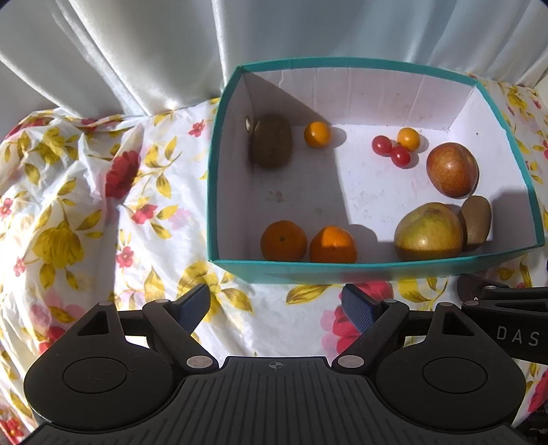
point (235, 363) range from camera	2.4 in
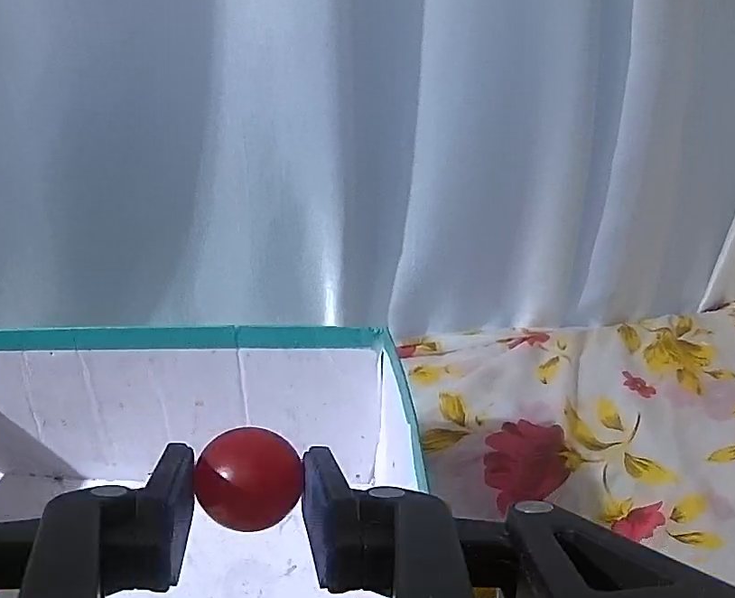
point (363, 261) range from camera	19.0 in
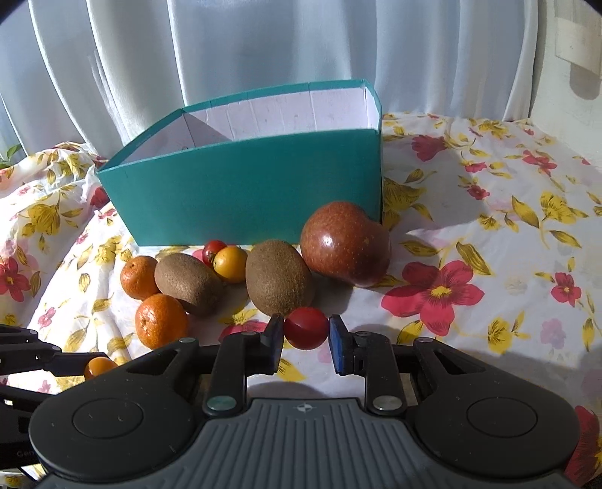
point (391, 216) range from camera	10.6 in
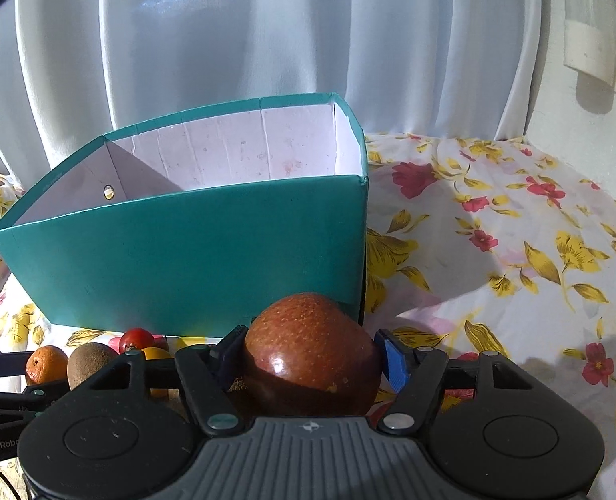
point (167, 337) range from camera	7.4 in
